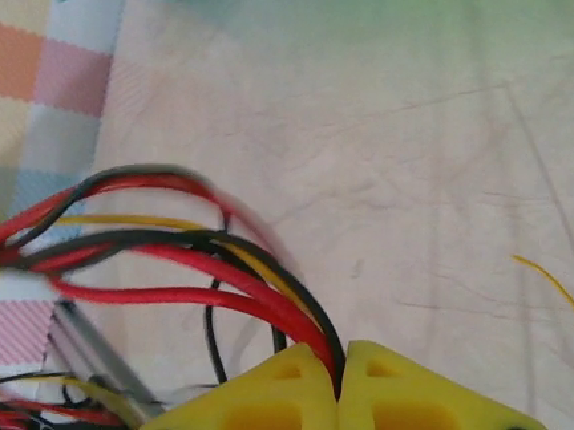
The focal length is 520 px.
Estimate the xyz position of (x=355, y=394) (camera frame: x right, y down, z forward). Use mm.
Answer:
(10, 25, 73)

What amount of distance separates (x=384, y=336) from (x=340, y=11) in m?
0.195

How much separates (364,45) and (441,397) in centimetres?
25.6

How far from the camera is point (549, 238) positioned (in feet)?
0.647

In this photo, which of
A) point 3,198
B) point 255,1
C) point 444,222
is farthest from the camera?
point 3,198

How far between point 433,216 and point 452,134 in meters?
0.040

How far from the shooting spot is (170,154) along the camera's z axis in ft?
1.633

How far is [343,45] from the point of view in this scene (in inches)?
12.21

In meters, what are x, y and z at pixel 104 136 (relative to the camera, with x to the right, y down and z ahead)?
(-0.228, -0.100, 0.670)

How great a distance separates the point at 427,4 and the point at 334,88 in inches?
3.03

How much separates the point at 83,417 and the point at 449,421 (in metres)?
0.491

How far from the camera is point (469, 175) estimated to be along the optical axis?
0.229 m

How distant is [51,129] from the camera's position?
0.712 metres

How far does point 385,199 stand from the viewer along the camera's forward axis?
0.886 feet

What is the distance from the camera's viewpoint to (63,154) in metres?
0.726

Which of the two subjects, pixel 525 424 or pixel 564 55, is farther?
pixel 564 55

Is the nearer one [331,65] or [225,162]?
[331,65]

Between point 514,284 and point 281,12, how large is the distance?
0.849 feet

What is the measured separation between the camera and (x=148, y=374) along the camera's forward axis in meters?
0.480

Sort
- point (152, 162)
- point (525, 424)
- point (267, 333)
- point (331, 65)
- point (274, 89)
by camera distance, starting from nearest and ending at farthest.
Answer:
point (525, 424)
point (331, 65)
point (267, 333)
point (274, 89)
point (152, 162)

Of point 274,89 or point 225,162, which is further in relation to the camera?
point 225,162

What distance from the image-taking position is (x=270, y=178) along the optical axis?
1.178 ft

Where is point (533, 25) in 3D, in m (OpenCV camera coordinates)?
(0.105, -0.081, 0.209)
